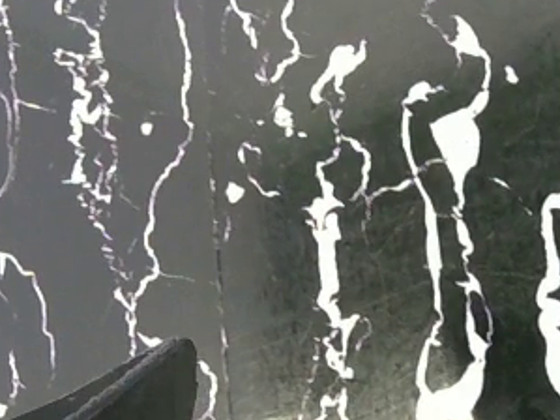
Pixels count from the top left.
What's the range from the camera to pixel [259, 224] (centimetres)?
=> It's roughly 24.2 centimetres from the lens.
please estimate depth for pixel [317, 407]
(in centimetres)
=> About 21.9 centimetres from the camera.
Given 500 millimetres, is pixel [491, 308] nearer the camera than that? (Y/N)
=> Y
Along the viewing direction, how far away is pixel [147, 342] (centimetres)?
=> 26.3 centimetres, roughly.
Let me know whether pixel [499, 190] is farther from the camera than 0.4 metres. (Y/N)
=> N
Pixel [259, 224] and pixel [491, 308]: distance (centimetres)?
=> 8.4 centimetres
